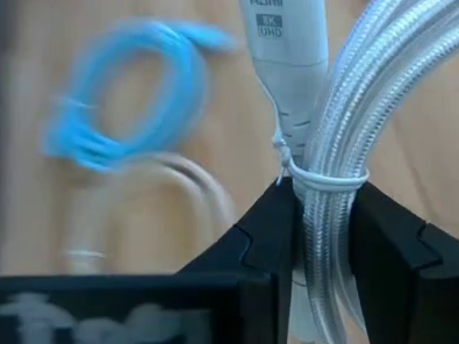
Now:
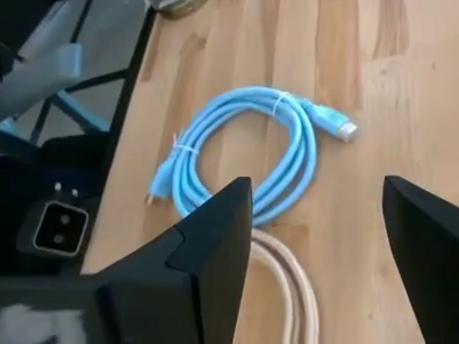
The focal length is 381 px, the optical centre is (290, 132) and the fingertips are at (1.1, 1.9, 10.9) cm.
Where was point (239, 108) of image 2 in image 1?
[127, 52]
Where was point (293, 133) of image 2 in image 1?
[181, 58]
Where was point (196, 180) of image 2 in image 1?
[93, 132]
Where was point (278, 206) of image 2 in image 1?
[183, 128]
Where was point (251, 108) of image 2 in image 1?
[139, 49]
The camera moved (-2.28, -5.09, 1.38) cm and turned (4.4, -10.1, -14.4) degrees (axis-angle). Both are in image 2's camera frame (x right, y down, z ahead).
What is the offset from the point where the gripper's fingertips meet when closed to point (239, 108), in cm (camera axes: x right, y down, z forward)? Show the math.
Match in image 1: (127, 52)
Lens distortion: small
Corrected for the turn = (127, 52) rotated by (-4.4, 10.1, 14.4) degrees = (222, 58)
Disparity in y = 58 - 108 = -50 px
Pixels from centre = 58 - 132 = -74 px
Depth = (focal length × move down - pixels from centre × move ahead) / disparity = (381 × (-5.09) - (-74) × 1.38) / (-50) = (-1939.29 - (-102.12)) / (-50) = -1837.17 / (-50) = 36.7 cm
Right of the camera = (x - centre x) × depth / focal length = (239 - 290) × 36.7 / 381 = -4.9 cm
Down from the camera = (y - centre y) × depth / focal length = (108 - 132) × 36.7 / 381 = -2.3 cm
From the fingertips = (right, down, depth) - fingertips = (-4.9, -2.3, 36.7) - (1.1, 1.9, 10.9) = (-6.0, -4.2, 25.8) cm
Between the fingers? no
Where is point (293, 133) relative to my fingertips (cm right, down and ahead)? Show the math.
Match in image 1: (181, 58)
Lens distortion: small
Corrected for the turn = (181, 58) rotated by (-4.4, 10.1, 14.4) degrees = (268, 74)
Disparity in y = 74 - 133 = -59 px
Pixels from centre = 74 - 132 = -58 px
Depth = (focal length × move down - pixels from centre × move ahead) / disparity = (381 × (-5.09) - (-58) × 1.38) / (-59) = (-1939.29 - (-80.04)) / (-59) = -1859.25 / (-59) = 31.5 cm
Right of the camera = (x - centre x) × depth / focal length = (293 - 290) × 31.5 / 381 = 0.2 cm
Down from the camera = (y - centre y) × depth / focal length = (133 - 132) × 31.5 / 381 = 0.1 cm
From the fingertips = (right, down, depth) - fingertips = (0.2, 0.1, 31.5) - (1.1, 1.9, 10.9) = (-0.9, -1.8, 20.6) cm
Between the fingers? no
